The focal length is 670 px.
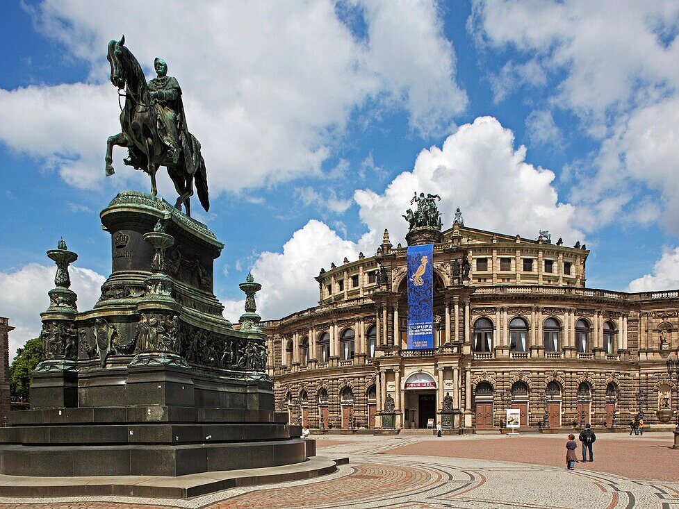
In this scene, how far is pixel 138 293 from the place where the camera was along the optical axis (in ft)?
56.2

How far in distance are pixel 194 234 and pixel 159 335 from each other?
4667mm

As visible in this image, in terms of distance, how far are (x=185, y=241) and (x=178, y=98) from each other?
4427 millimetres

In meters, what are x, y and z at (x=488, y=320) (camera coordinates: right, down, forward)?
(15.63, 6.91, 69.60)

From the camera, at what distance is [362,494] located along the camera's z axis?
14734 mm

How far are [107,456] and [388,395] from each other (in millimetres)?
53477

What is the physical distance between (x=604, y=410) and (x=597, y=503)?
193 ft

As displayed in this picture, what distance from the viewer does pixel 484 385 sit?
67.7 metres

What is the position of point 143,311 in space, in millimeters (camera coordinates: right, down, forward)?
(-4639, 1350, 15944)

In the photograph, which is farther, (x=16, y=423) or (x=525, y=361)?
(x=525, y=361)

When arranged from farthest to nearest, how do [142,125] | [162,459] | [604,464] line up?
[604,464], [142,125], [162,459]

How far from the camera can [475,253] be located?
76420 millimetres

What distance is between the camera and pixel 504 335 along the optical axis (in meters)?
68.3

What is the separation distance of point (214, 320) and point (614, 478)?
41.7ft

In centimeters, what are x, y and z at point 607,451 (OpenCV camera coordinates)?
(1358, 999, 3355)

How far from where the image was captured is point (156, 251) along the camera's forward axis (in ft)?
55.1

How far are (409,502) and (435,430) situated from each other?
4853 centimetres

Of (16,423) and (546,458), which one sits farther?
(546,458)

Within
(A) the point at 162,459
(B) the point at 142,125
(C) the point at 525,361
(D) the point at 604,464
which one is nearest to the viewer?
(A) the point at 162,459

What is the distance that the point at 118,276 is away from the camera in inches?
684

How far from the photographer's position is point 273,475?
15.8 metres

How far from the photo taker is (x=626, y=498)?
15300 mm

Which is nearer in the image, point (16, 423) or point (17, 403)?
point (16, 423)
